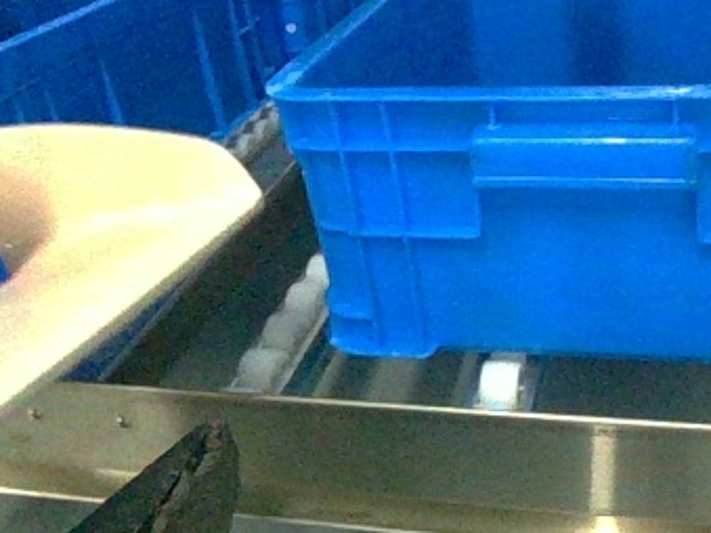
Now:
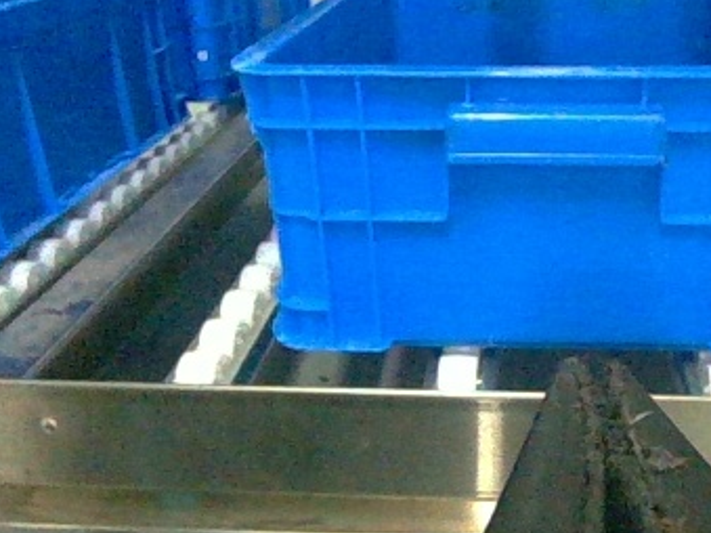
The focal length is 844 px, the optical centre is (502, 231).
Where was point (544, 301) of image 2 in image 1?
[583, 314]
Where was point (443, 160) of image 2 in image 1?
[471, 181]
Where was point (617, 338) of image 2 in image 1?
[660, 351]
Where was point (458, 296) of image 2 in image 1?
[497, 308]
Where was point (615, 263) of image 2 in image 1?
[654, 280]
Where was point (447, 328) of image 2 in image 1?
[491, 336]
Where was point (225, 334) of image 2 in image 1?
[287, 330]
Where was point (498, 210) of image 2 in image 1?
[531, 228]
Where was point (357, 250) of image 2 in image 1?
[397, 264]
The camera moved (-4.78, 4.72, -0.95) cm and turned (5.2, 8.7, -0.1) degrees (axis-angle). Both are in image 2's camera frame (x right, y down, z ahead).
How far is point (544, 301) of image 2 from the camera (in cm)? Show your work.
In image 1: (583, 314)
Lens distortion: small
Corrected for the turn = (583, 314) rotated by (-5.2, -8.7, 0.1) degrees = (454, 392)
Shift in y = 392 - 301 = 91 px
Pixels from centre = 392 - 231 = 161 px
Depth = (focal length × move down - pixels from centre × move ahead) / shift = (844 × 4.72 - 161 × (-0.95)) / 91 = (3983.68 - (-152.95)) / 91 = 4136.63 / 91 = 45.5 cm
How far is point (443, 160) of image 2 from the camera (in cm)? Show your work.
In image 1: (471, 181)
Lens distortion: small
Corrected for the turn = (471, 181) rotated by (-5.2, -8.7, 0.1) degrees = (341, 257)
Shift in x = 341 - 443 = -102 px
Pixels from centre = 341 - 502 = -161 px
Depth = (focal length × move right - pixels from centre × move ahead) / shift = (844 × (-4.78) - (-161) × (-0.95)) / (-102) = (-4034.32 - 152.95) / (-102) = -4187.27 / (-102) = 41.1 cm
